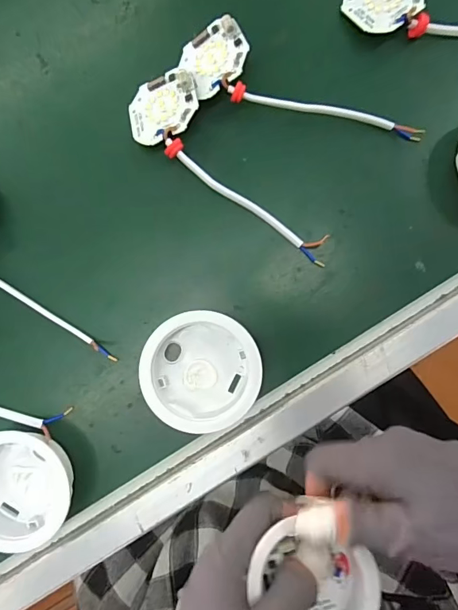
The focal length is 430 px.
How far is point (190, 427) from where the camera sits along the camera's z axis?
10.30 inches

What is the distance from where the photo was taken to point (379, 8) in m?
0.279

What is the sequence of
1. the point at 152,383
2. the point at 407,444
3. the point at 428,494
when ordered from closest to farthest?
the point at 428,494 < the point at 407,444 < the point at 152,383

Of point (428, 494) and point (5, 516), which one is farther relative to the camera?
point (5, 516)

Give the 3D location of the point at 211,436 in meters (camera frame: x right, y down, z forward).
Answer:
(-0.012, 0.087, 0.286)

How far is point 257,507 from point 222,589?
47 mm

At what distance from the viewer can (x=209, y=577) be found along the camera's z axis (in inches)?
9.18

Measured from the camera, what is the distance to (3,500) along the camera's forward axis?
0.287m

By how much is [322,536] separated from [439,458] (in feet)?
0.247

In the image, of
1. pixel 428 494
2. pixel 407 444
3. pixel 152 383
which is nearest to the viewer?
pixel 428 494

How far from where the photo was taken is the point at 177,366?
28.2 centimetres

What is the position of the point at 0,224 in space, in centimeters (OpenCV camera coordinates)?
(-15.7, -5.5, 29.7)

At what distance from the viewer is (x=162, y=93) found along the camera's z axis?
28.4cm

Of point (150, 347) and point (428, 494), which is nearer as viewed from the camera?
point (428, 494)

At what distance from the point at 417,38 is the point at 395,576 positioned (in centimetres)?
36.8

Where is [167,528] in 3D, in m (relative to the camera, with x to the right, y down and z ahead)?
(-0.058, 0.210, 0.407)

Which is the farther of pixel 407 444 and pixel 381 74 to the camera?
pixel 381 74

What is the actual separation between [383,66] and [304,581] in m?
0.317

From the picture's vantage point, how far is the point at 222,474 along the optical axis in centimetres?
27.2

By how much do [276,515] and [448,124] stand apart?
269mm

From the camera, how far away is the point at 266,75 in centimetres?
27.9

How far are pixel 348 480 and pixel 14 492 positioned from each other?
215 millimetres

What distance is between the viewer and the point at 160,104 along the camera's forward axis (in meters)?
0.283
